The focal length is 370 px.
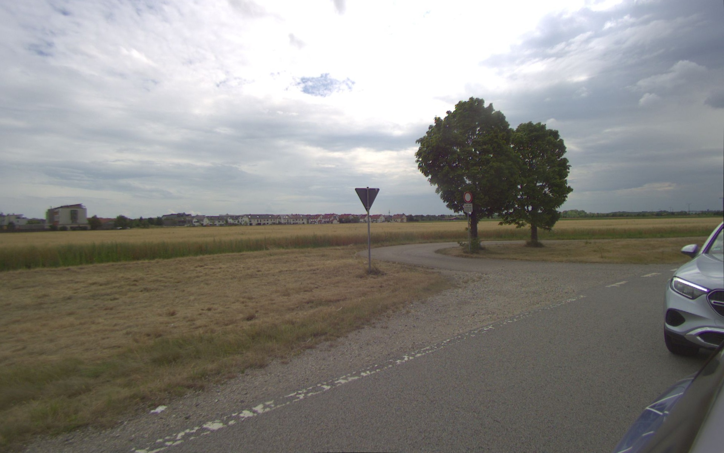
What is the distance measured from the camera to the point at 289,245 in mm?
23921

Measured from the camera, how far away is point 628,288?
28.2ft

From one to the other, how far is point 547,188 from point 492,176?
4.40 m

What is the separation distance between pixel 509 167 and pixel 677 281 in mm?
16510

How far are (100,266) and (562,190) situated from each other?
25.1m

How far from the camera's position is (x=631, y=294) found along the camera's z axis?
306 inches

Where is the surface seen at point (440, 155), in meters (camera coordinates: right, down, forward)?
(4.70, -3.62, 21.12)

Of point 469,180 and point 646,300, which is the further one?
point 469,180

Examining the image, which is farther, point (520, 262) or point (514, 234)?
point (514, 234)

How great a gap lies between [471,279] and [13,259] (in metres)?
17.6

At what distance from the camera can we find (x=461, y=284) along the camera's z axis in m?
10.0

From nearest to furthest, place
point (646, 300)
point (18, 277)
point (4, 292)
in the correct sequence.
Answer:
point (646, 300), point (4, 292), point (18, 277)

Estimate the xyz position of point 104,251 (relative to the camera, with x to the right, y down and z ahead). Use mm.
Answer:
(-11303, 1239, 16726)

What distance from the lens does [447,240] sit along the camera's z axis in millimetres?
32190

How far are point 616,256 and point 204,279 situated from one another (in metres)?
17.9

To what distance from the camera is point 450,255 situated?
61.5 ft

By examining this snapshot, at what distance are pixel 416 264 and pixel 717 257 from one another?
1081 centimetres

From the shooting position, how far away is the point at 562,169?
23.9 metres

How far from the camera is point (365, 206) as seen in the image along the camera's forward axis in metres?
12.0

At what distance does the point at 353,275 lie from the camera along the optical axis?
1147cm

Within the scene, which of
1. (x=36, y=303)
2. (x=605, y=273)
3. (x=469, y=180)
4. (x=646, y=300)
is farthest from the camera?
(x=469, y=180)

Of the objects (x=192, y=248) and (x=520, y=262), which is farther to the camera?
(x=192, y=248)

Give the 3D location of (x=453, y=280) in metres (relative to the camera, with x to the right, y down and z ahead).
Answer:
(2.74, 1.61, 10.67)
